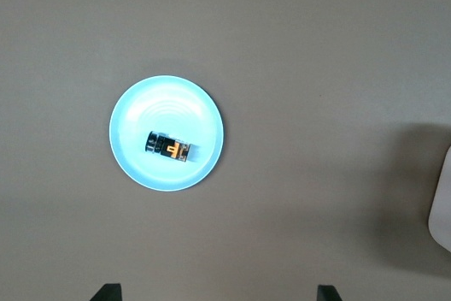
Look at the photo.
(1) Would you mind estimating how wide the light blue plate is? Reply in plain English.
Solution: It measures about 186 mm.
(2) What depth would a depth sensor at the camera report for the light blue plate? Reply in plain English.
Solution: It's about 540 mm away.
